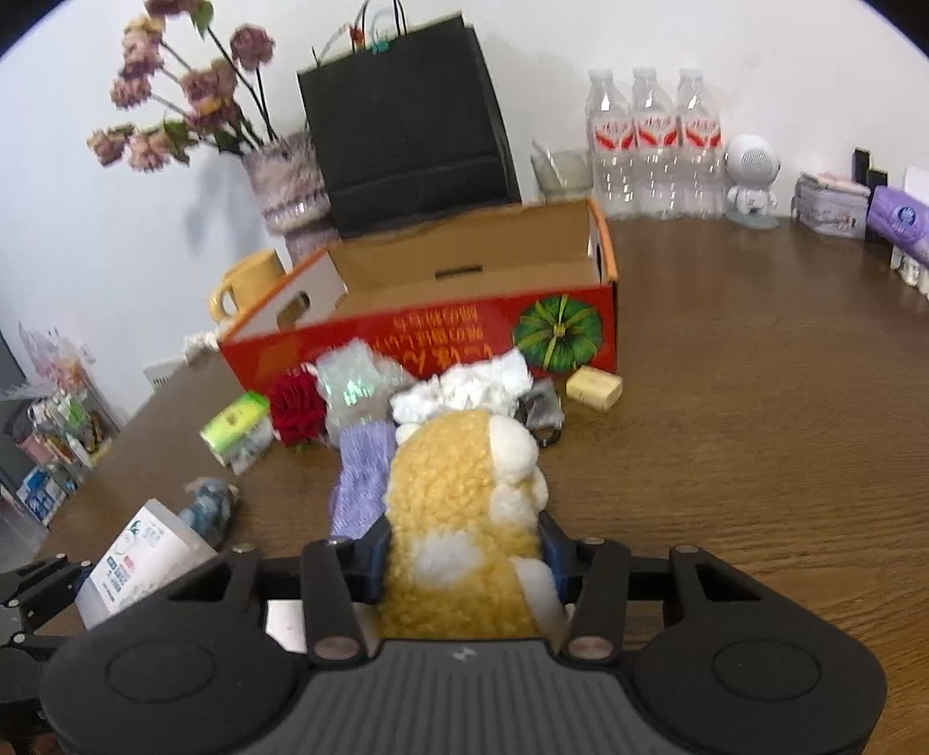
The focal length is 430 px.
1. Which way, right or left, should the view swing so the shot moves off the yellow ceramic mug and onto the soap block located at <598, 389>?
right
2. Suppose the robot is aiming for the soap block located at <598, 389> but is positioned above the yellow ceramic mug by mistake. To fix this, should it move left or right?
right
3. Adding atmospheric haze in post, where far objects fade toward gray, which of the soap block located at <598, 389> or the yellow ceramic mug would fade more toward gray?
the yellow ceramic mug
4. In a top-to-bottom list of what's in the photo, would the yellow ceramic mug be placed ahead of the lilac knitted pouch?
yes
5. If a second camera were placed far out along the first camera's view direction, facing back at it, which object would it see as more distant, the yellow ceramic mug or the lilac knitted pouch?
the lilac knitted pouch
